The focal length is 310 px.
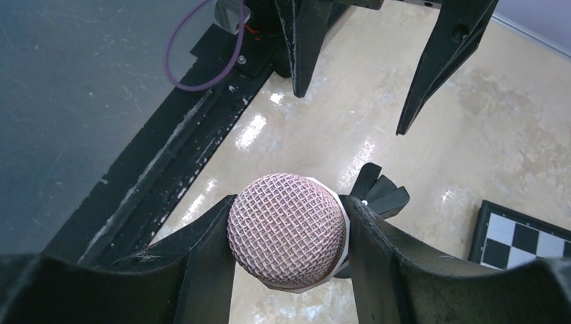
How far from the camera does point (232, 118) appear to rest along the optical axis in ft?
1.590

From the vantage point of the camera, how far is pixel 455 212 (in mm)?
450

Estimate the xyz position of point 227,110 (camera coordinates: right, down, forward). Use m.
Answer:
(-0.090, -0.080, 0.487)

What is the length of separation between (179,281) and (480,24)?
0.190m

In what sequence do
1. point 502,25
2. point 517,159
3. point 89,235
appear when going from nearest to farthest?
point 89,235
point 517,159
point 502,25

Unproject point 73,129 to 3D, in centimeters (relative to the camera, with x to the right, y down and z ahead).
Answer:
(-31.7, -4.8, 47.3)

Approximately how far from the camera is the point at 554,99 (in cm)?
49.7

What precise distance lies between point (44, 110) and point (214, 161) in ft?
0.891

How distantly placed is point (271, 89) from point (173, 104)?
0.153 metres

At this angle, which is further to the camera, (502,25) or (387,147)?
(502,25)

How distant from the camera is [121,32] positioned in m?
0.517

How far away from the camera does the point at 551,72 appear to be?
0.511 meters

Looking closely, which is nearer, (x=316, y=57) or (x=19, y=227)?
(x=316, y=57)

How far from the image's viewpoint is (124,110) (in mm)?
481

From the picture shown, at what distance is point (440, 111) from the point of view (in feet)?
1.611

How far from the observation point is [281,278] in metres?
0.110

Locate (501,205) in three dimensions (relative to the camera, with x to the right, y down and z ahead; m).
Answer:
(0.324, 0.065, 0.453)

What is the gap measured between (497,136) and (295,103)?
326 mm

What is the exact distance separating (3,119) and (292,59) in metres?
0.494

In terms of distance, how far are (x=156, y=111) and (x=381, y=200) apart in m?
0.391

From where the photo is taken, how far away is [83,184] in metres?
0.452

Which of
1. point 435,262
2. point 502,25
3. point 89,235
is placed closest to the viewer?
point 435,262
